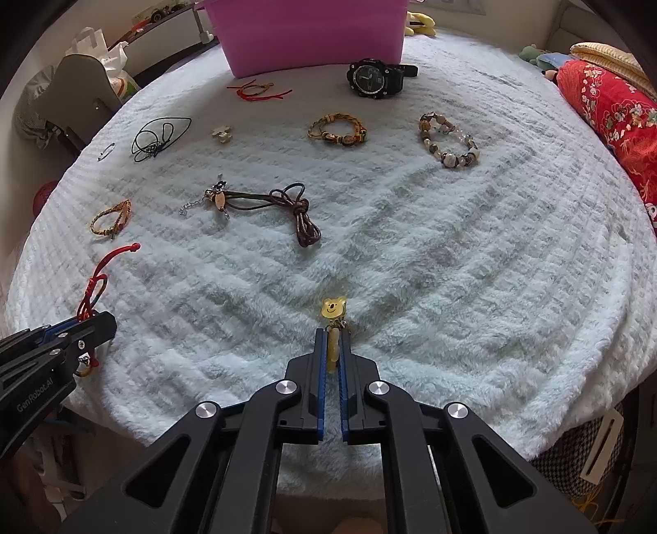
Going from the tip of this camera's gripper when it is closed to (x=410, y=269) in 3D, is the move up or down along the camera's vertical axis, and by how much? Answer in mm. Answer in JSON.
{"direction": "up", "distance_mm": 43}

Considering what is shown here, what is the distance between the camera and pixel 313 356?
0.327 feet

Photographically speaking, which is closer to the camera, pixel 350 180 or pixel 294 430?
pixel 294 430

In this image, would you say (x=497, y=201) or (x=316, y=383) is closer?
(x=316, y=383)

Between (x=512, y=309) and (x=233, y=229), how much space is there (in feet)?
0.590

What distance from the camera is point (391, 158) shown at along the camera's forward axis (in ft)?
0.580

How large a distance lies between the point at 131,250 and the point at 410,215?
209 millimetres

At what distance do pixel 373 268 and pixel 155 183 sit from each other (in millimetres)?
227

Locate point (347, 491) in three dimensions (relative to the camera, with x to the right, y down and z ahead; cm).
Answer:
(0.8, 10.1, 9.0)

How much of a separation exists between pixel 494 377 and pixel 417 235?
9.2 cm

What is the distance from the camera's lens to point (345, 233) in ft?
0.479

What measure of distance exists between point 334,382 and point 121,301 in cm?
16.1

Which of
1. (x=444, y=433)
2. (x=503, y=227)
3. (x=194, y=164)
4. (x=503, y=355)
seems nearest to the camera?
(x=444, y=433)

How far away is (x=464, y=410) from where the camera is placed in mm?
65

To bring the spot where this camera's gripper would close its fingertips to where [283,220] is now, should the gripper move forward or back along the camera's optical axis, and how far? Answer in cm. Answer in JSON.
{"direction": "forward", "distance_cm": 2.6}

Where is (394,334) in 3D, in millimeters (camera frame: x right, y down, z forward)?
(32, 26, 119)

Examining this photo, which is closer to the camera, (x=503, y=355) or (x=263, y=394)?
(x=263, y=394)

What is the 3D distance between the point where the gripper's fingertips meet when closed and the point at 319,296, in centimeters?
2.9

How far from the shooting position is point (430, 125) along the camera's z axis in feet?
0.658

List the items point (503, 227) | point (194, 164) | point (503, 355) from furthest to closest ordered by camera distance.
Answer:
point (194, 164) → point (503, 227) → point (503, 355)

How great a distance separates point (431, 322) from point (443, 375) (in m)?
0.028

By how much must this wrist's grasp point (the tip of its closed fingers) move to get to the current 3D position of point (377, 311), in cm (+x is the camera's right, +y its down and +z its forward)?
(2.3, -2.1, -0.4)

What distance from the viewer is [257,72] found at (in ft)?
1.050

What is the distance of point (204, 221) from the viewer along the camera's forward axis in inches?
6.40

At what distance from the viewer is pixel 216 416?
0.063 m

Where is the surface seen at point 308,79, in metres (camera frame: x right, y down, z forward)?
(-0.030, -0.288, 0.277)

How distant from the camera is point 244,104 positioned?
0.827 ft
